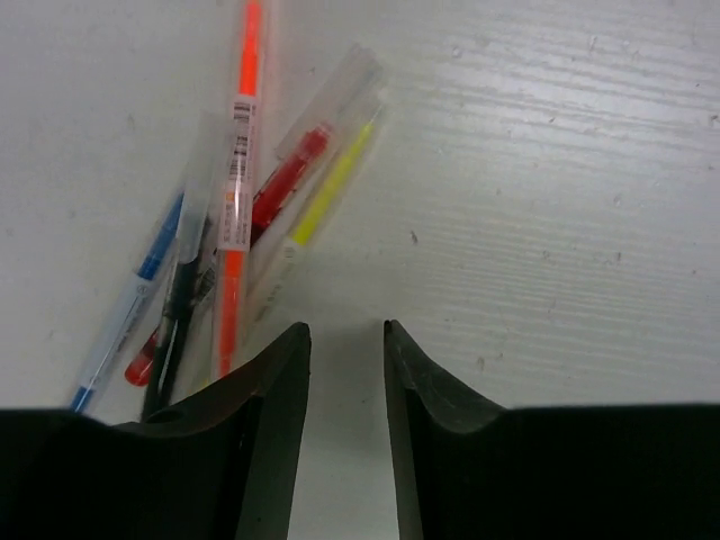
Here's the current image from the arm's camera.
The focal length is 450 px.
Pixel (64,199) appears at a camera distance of 15.9 cm.
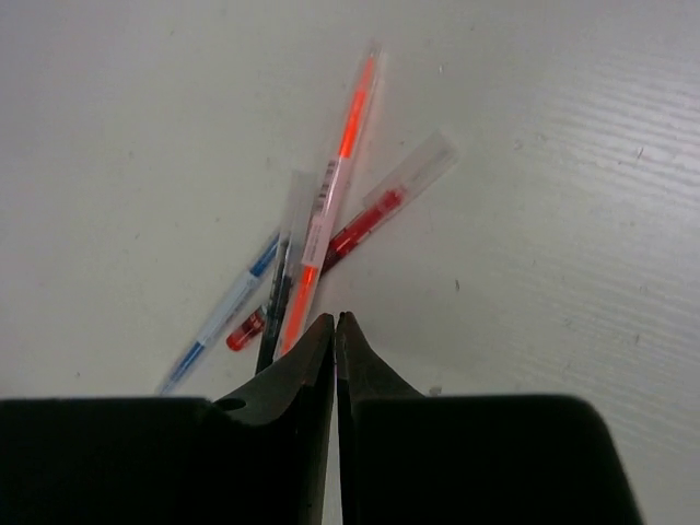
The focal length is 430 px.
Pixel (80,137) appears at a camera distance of 25.2 cm.
